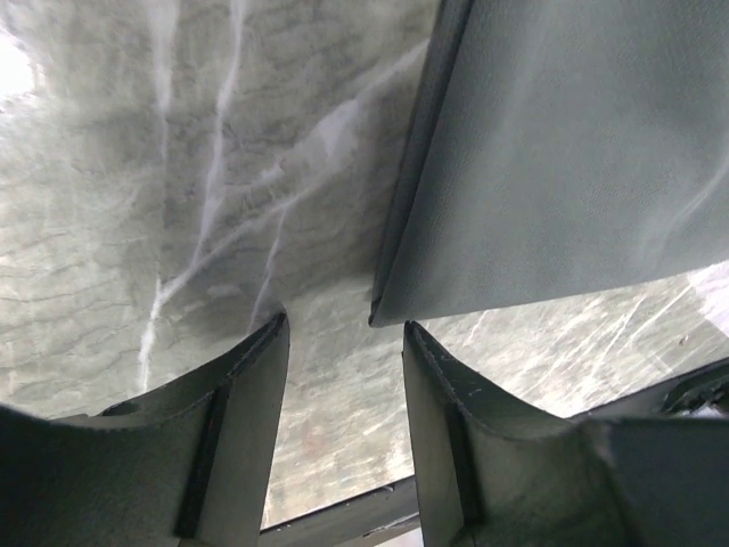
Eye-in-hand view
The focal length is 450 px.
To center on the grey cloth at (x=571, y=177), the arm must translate right.
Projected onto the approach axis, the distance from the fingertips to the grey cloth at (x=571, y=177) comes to 4 cm.
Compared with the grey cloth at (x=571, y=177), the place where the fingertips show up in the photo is lower.
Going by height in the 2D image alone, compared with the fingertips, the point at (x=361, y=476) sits lower.
